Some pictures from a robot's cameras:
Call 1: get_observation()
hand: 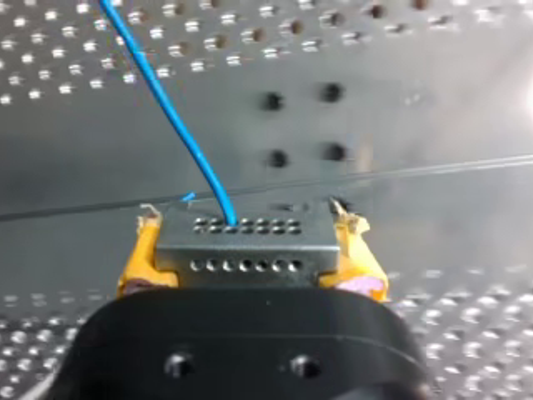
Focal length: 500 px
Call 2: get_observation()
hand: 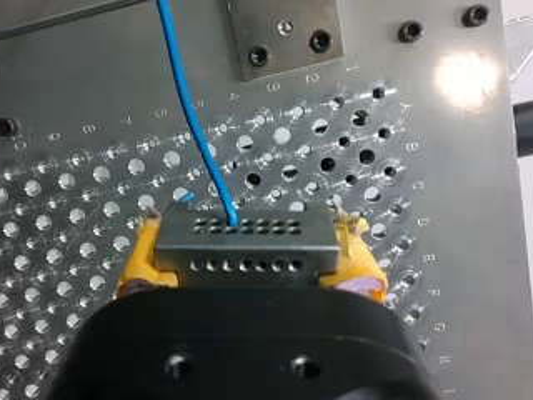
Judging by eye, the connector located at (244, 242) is 11.7 cm from the camera.
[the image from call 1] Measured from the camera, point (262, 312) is 8.4 cm away.
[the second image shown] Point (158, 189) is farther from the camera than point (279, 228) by 15.4 cm.
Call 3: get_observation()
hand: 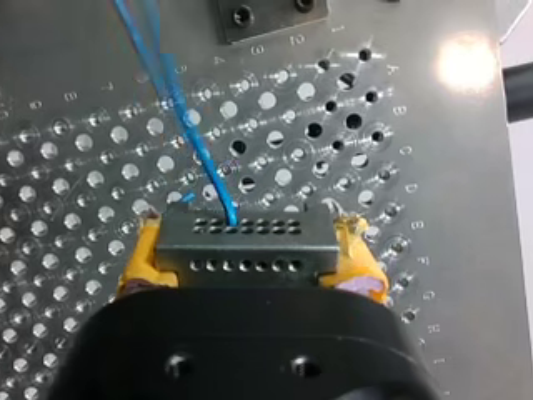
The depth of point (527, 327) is 29.6 cm.
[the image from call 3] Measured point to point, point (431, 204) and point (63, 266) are 21.3 cm apart.
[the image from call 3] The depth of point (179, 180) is 27.5 cm.
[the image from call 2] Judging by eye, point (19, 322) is 29.5 cm from the camera.
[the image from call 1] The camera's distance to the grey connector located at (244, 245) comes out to 11.5 cm.
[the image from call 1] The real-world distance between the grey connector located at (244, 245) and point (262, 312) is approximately 3.3 cm.
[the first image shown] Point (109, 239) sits 30.5 cm from the camera.
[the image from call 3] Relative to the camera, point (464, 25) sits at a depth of 26.1 cm.
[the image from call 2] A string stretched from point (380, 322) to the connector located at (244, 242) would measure 4.1 cm.
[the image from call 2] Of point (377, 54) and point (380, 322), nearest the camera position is point (380, 322).
